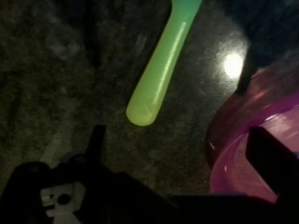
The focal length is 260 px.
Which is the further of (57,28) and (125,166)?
(125,166)

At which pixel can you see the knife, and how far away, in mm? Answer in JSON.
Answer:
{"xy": [162, 63], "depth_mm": 163}

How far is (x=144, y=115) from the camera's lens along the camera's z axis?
192 mm

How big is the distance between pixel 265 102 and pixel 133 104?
0.281ft

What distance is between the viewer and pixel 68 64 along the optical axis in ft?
0.582

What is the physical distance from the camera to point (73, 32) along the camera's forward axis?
0.160 meters

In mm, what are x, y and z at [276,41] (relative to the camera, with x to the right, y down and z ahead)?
(69, -39, 150)

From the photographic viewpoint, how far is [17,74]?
189 mm

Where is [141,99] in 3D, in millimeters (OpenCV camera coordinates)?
(-6, -9, 184)

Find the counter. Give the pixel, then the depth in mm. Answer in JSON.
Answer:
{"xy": [38, 67], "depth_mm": 183}

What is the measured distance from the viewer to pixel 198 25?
14.9cm

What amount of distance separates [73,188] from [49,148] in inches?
5.93

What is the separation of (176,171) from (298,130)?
10.3cm

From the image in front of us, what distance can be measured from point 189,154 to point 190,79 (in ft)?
0.251

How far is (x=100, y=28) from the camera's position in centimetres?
15.7

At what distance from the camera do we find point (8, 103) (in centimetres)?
21.3

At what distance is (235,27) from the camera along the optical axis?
147mm

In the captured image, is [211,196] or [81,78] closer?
[211,196]

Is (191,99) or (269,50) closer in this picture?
(269,50)
